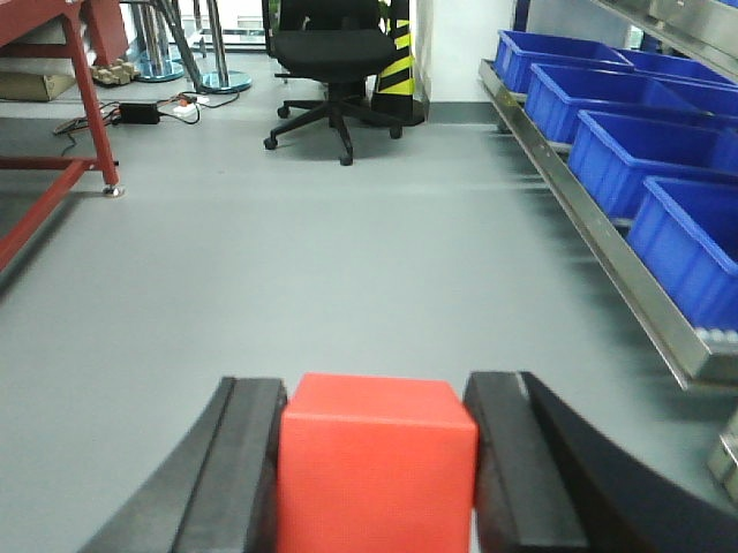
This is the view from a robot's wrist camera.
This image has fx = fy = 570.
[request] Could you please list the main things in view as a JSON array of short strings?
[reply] ["black gripper fingers", "orange-red block", "blue bins", "metal rail", "black office chair", "red metal frame", "grey floor", "black and yellow striped post", "cables"]
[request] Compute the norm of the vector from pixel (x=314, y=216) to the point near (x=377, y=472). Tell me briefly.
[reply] Looks like 6.7 ft.
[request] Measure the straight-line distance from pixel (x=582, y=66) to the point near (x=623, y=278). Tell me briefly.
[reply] Roughly 3.9 ft.
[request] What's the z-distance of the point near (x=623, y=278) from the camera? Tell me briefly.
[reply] Around 4.3 ft.
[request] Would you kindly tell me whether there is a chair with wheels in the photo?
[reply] Yes, there is a chair with wheels in the background.
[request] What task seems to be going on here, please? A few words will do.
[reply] Holding or carrying an orange-red block
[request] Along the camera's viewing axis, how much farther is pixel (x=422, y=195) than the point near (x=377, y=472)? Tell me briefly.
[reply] Around 7.1 ft deeper.
